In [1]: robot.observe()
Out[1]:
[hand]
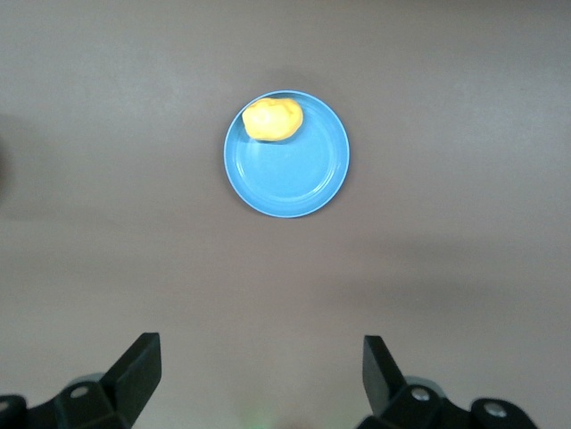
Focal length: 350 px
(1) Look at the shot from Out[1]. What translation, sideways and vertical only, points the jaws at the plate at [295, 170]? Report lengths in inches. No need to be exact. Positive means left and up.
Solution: [-1, +3]
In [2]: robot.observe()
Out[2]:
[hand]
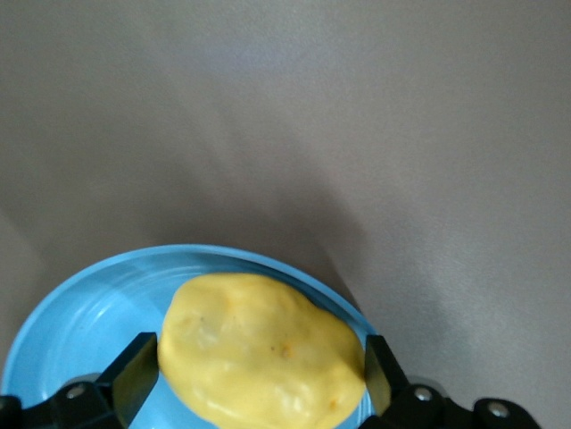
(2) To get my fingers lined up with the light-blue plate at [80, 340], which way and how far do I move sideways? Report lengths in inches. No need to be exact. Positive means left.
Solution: +4
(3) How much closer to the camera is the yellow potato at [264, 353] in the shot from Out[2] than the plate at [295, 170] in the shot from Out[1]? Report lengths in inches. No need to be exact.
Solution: 17
